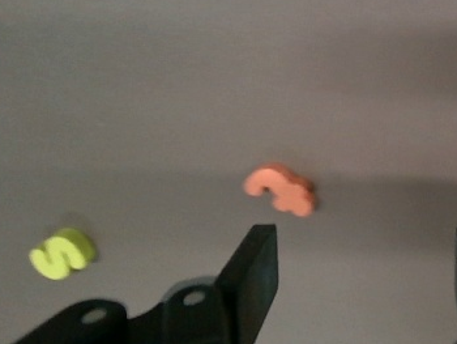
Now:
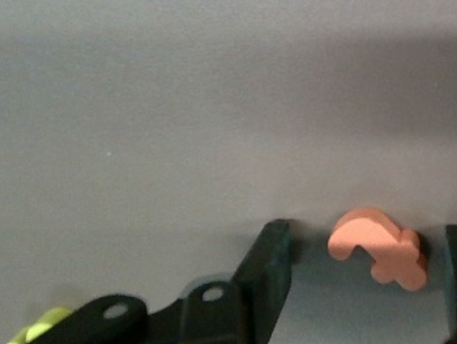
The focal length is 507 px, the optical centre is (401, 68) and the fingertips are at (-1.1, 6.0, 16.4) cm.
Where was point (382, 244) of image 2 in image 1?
[281, 186]
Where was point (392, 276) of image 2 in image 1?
[287, 206]
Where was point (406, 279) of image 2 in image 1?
[296, 208]
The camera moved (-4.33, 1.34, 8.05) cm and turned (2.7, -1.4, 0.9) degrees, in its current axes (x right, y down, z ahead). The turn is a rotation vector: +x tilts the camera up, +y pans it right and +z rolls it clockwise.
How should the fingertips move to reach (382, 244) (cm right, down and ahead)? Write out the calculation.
Match in image 1: (281, 186)
Lens distortion: small
Without the rotation = (281, 186) rotated by (-2.7, 1.4, -0.9) degrees = (295, 213)
Disparity in x = 295 - 382 = -87 px
Pixels from centre = 295 - 401 = -106 px
Depth = (focal length * move right - pixels from centre * move ahead) / disparity = (507 * (-4.33) - (-106) * 8.05) / (-87) = (-2195.31 - (-853.3)) / (-87) = -1342.01 / (-87) = 15.4 cm
Right of the camera = (x - centre x) * depth / focal length = (382 - 401) * 15.4 / 507 = -0.6 cm
Down from the camera = (y - centre y) * depth / focal length = (244 - 68) * 15.4 / 507 = 5.3 cm
Offset = (right, down, depth) - fingertips = (-0.6, 5.3, 15.4) - (-1.1, 6.0, 16.4) = (0.5, -0.7, -1.0) cm
Would closing now pinch that exact spot? yes
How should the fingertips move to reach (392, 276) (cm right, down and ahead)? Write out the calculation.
Match in image 1: (287, 206)
Lens distortion: small
Without the rotation = (287, 206) rotated by (-2.7, 1.4, -0.9) degrees = (301, 233)
Disparity in x = 301 - 392 = -91 px
Pixels from centre = 301 - 401 = -100 px
Depth = (focal length * move right - pixels from centre * move ahead) / disparity = (507 * (-4.33) - (-100) * 8.05) / (-91) = (-2195.31 - (-805)) / (-91) = -1390.31 / (-91) = 15.3 cm
Right of the camera = (x - centre x) * depth / focal length = (392 - 401) * 15.3 / 507 = -0.3 cm
Down from the camera = (y - centre y) * depth / focal length = (276 - 68) * 15.3 / 507 = 6.3 cm
Offset = (right, down, depth) - fingertips = (-0.3, 6.3, 15.3) - (-1.1, 6.0, 16.4) = (0.8, 0.3, -1.1) cm
Would closing now pinch that exact spot? yes
